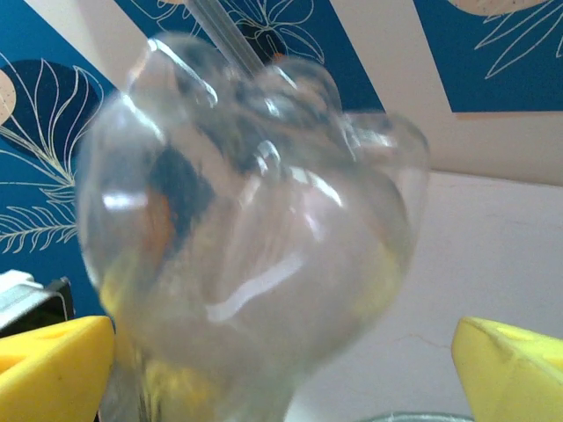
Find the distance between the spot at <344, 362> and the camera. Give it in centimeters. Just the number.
53
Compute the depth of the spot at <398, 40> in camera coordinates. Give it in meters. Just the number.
0.49
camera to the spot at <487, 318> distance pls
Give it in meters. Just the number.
0.46
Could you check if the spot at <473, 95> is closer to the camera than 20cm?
no
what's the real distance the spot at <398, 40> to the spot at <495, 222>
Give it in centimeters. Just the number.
31
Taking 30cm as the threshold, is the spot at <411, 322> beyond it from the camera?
yes
